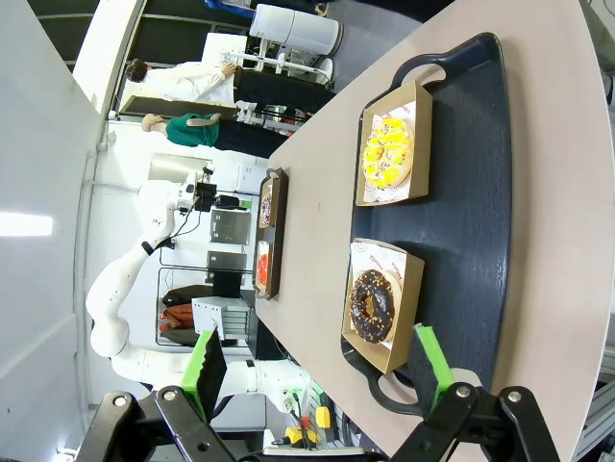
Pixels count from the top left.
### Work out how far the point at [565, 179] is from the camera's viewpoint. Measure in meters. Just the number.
0.223

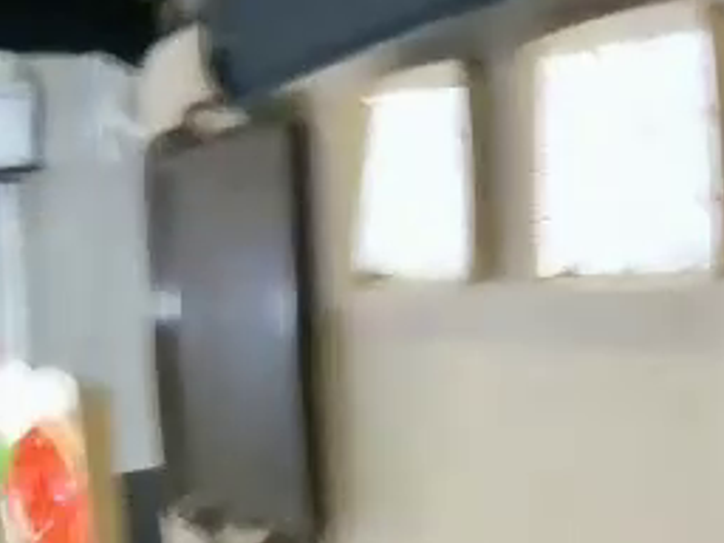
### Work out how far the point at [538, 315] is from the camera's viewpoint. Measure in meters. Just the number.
0.621

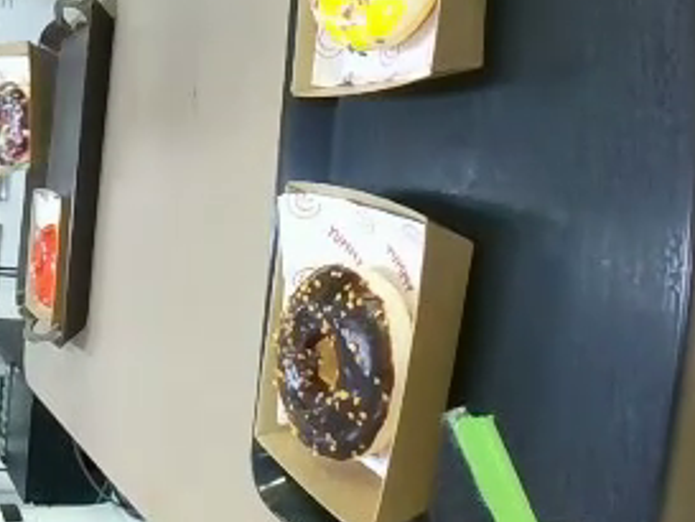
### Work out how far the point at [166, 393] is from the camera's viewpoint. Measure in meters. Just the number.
0.731

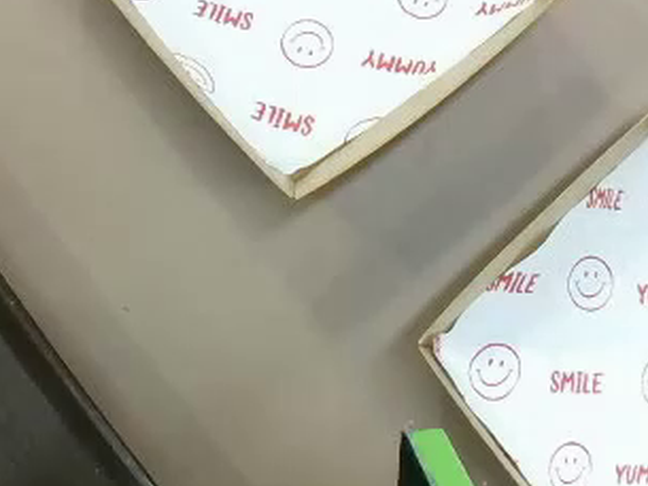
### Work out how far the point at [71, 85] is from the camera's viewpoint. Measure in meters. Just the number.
0.252

